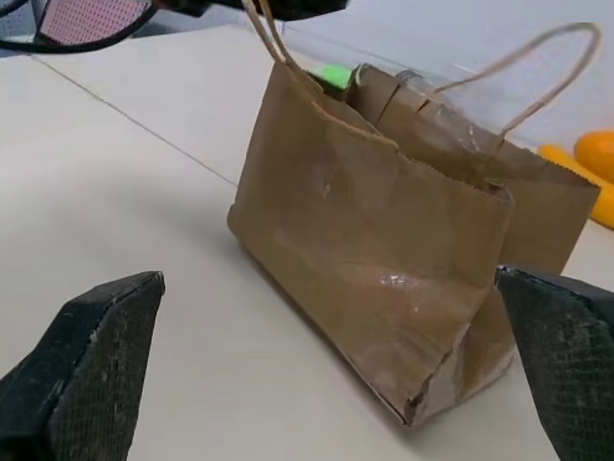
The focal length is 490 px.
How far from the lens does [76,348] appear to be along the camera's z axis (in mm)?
64

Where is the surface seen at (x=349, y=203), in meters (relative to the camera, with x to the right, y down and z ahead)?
(0.024, -0.015, 0.279)

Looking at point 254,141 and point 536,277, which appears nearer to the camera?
point 536,277

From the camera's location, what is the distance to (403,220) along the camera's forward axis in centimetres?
25.5

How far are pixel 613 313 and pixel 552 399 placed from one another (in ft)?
0.06

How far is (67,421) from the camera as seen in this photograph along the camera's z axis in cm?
5.9

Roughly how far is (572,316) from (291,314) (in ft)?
0.87

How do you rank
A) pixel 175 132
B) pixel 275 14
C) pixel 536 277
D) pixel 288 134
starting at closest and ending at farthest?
pixel 536 277 < pixel 275 14 < pixel 288 134 < pixel 175 132

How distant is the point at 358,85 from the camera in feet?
0.99

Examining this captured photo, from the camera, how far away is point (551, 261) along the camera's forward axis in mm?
235

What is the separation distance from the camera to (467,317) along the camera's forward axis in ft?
0.75

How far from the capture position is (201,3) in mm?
241

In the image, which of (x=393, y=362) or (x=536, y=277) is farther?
(x=393, y=362)

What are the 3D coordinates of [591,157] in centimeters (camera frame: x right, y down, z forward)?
(33.6, -8.7, 59.9)

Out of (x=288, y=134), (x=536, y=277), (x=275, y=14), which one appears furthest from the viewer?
(x=288, y=134)

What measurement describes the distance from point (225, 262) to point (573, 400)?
1.002 feet

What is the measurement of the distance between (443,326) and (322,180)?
10.8cm

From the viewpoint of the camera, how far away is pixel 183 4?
0.779 feet

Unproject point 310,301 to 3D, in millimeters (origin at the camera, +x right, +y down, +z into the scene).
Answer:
(2, 44, 307)

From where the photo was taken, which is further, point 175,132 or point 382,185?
point 175,132

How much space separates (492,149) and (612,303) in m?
0.18

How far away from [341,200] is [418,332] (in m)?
0.09

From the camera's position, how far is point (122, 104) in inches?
22.13
